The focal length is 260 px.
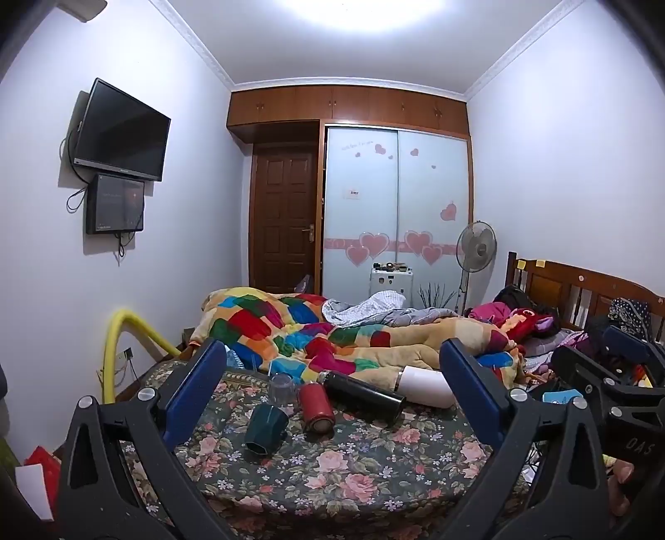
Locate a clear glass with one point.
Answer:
(282, 387)

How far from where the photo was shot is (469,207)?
7.561ft

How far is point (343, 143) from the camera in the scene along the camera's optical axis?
228.8 cm

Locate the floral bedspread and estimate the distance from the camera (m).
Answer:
(353,470), 0.343 m

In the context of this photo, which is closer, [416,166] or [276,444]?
[276,444]

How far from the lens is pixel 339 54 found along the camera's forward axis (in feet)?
5.486

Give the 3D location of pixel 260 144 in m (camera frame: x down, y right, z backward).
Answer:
(-1.563, -0.919, -2.884)

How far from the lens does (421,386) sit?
0.492 meters

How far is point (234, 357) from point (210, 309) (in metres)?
0.388

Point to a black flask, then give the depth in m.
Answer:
(360, 393), 0.495 m

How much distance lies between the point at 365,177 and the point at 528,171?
147.8 cm

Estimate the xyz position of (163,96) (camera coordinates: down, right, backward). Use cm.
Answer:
(-115.2, -114.0, -113.4)

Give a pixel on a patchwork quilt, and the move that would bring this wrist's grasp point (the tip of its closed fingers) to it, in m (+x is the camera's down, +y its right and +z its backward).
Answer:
(316, 332), offset (0.246, -0.071, -0.946)

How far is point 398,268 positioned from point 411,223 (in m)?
0.501

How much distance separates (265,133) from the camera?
2.545 metres

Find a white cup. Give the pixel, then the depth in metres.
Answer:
(424,385), 0.491 metres

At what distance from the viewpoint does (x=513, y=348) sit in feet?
2.799

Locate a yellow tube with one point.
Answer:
[110, 353]

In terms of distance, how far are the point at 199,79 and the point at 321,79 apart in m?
1.232

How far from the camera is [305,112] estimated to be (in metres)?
2.212

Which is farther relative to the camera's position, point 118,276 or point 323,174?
point 323,174

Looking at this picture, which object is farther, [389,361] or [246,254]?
[246,254]

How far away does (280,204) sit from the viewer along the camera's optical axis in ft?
9.787
